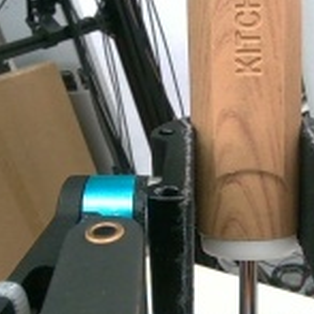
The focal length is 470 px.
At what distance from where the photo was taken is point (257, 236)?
0.09 meters

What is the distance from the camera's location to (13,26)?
7.954 ft

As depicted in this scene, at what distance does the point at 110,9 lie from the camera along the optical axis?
1336 millimetres

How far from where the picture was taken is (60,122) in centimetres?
204.5

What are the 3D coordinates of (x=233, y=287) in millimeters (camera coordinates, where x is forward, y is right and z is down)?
(610, 102, 171)

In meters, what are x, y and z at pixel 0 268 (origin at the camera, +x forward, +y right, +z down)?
(1.912, -0.612, 0.439)

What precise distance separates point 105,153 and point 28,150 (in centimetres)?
34.4

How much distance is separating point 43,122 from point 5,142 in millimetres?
179

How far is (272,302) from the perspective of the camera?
56.3 cm

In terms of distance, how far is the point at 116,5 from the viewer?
1.32 meters

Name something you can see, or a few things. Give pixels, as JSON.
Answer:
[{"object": "wooden handle", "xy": [246, 45]}]

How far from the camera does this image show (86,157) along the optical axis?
2115mm

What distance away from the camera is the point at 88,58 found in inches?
58.25
